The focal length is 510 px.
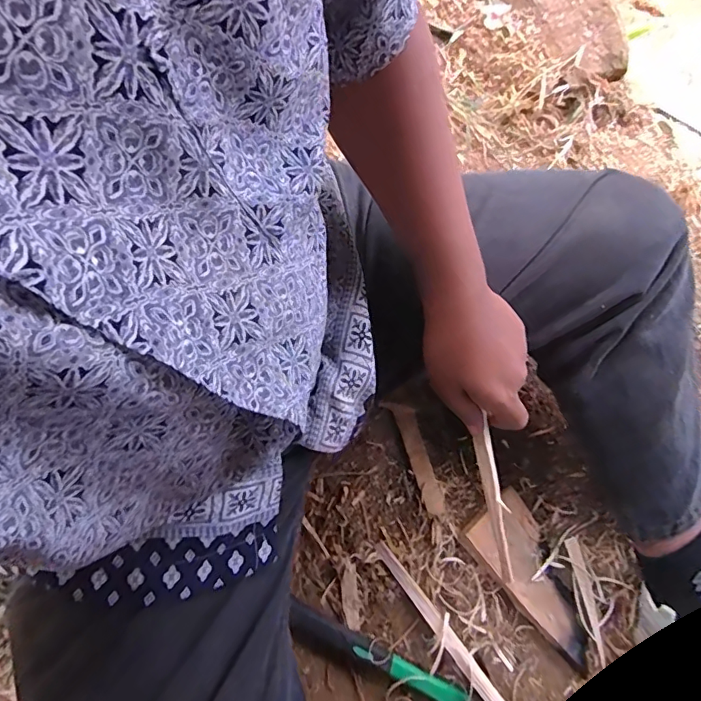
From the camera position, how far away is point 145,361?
21.6cm

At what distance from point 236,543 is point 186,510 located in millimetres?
53

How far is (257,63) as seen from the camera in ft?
0.711

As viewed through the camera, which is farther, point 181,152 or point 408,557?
point 408,557

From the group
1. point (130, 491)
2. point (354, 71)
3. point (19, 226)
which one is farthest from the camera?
point (354, 71)

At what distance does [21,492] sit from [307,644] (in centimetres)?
43.0

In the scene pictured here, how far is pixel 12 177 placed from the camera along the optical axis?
165 millimetres

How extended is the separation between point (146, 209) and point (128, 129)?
3.2 centimetres

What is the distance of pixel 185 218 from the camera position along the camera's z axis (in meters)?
0.231

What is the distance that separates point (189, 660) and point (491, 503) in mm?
293

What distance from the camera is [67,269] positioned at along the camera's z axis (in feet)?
0.595

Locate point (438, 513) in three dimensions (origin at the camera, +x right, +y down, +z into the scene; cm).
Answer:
(10.2, 18.8, 58.5)

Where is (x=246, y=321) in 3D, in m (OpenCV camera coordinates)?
(-0.053, -0.015, 0.260)

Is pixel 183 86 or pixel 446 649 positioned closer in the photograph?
pixel 183 86

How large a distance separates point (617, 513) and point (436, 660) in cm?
25.7

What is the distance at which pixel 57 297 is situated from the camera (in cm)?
17.8

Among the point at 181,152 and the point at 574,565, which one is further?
the point at 574,565

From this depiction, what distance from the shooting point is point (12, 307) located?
169 mm

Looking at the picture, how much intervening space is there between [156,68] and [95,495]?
197mm

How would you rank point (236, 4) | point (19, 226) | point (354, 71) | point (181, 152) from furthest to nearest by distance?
point (354, 71), point (181, 152), point (236, 4), point (19, 226)

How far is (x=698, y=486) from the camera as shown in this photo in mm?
534

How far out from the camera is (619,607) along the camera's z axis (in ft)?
2.050

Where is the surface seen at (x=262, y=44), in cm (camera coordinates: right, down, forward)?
(-3.6, -12.7, 21.1)
